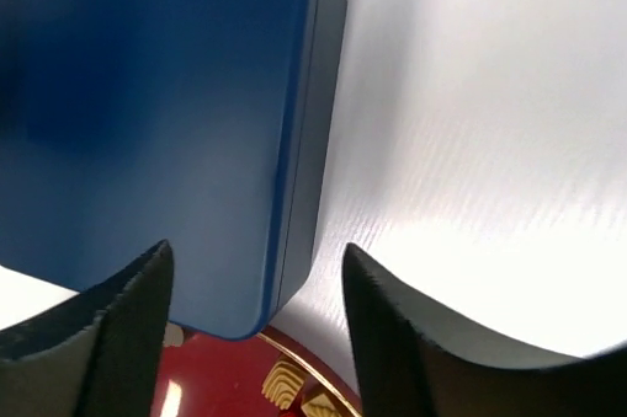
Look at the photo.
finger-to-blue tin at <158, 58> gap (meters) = 0.112
